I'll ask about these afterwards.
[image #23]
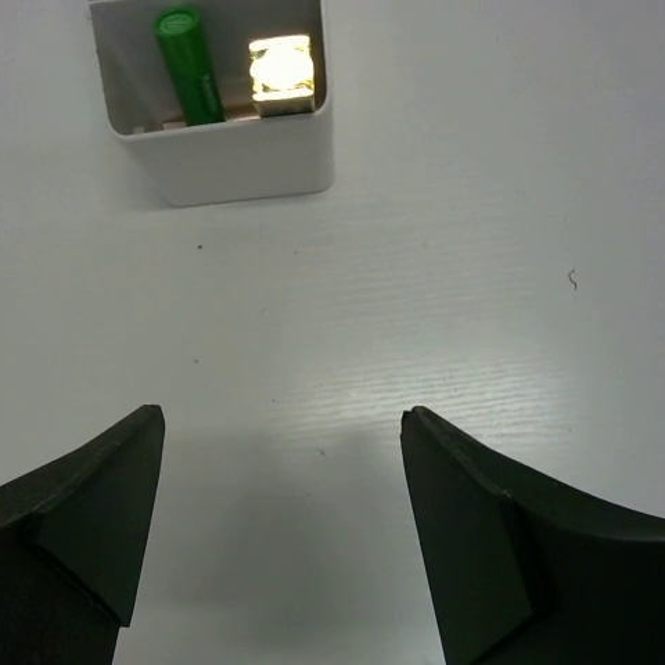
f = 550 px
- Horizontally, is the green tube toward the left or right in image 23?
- Left
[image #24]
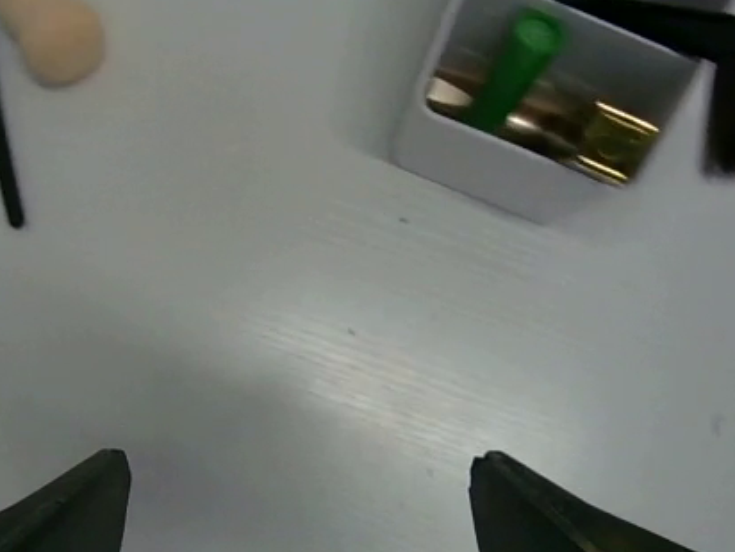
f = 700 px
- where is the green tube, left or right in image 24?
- Right
